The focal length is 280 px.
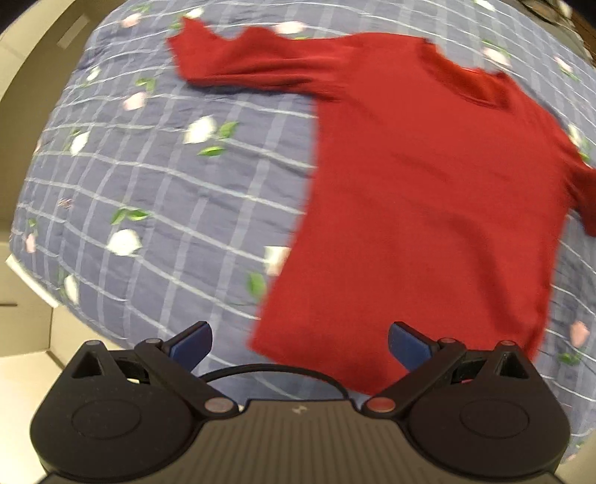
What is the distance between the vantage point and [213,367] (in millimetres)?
321

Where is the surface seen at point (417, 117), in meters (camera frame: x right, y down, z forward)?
(0.153, -0.185, 0.303)

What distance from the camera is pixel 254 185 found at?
333 millimetres

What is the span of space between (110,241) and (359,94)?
0.416 metres

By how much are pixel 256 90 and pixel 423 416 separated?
42.1 centimetres

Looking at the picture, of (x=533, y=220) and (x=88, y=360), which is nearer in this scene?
(x=88, y=360)

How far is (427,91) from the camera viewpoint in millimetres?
306

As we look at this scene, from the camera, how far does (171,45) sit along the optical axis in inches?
14.89

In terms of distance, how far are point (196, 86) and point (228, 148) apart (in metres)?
0.157

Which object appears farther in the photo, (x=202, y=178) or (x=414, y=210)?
(x=202, y=178)

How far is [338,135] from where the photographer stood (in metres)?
0.304

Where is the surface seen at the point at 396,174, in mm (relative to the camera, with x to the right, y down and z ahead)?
(111, -97, 297)

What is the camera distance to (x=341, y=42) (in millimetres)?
336

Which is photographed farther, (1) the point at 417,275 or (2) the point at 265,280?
(2) the point at 265,280

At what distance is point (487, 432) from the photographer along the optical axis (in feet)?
0.137

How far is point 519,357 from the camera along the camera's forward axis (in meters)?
0.070

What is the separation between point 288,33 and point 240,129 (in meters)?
0.217

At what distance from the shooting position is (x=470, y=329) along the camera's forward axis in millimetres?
269

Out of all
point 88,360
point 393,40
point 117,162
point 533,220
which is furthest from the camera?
point 117,162

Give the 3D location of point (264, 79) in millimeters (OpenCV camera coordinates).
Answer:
(-49, -249, 325)

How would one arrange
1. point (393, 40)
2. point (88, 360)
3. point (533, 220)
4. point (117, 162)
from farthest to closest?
point (117, 162), point (393, 40), point (533, 220), point (88, 360)

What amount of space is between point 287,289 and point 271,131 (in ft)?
0.678

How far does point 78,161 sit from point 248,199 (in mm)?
392
